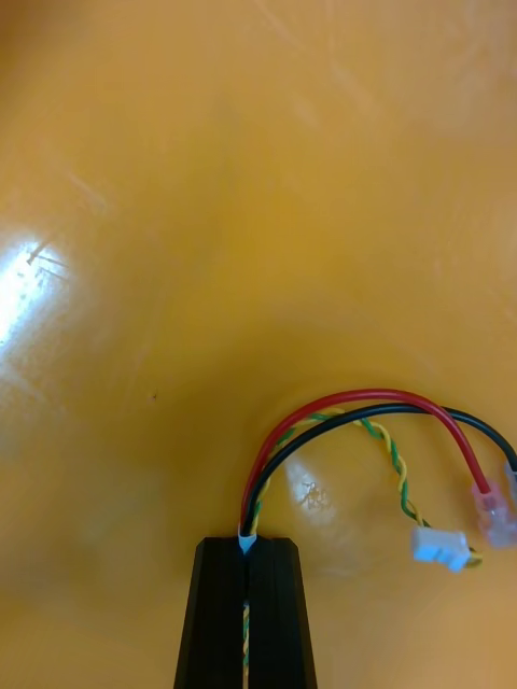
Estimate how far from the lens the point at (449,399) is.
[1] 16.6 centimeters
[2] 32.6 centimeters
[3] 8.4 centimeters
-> 3
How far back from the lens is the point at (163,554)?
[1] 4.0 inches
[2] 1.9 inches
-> 1
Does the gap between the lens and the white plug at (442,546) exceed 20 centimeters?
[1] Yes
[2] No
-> 2
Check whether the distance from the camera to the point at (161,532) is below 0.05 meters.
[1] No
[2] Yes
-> 1
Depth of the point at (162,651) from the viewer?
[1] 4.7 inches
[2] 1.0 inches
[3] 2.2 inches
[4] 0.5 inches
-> 1
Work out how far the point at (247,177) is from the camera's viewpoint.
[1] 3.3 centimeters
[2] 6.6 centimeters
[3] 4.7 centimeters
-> 2
